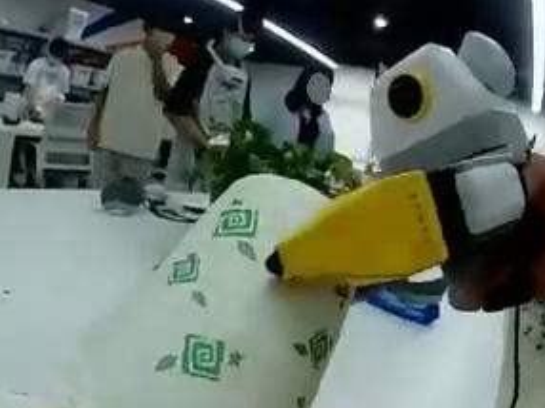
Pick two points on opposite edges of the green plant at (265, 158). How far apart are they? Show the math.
Real span ≈ 31.8 cm
Opposite edges: (202, 159), (345, 157)
Span in pixels = √((345 − 202)² + (159 − 157)²) = 143 px
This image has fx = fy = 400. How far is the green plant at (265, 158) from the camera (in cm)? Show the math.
Depth = focal length × real span ÷ span in pixels = 400 × 31.8 ÷ 143 = 89.0 cm
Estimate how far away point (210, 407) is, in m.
0.082
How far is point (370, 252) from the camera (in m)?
0.097
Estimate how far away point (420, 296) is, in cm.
78.1
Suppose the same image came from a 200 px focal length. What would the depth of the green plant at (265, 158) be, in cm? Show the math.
Depth = focal length × real span ÷ span in pixels = 200 × 31.8 ÷ 143 = 44.5 cm
